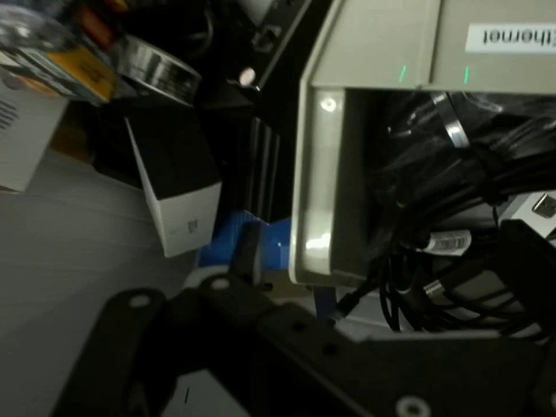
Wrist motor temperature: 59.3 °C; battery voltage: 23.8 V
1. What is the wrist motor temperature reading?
59.3 °C
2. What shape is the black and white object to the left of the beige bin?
It is a rectangular box.
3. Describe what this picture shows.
A dark gripper reaches over a cluttered, dimly lit area with a labelled beige bin of black cables, a black and white box, a roll of tape and other items.
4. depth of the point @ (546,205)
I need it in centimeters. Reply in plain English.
It's roughly 27 cm from the lens.
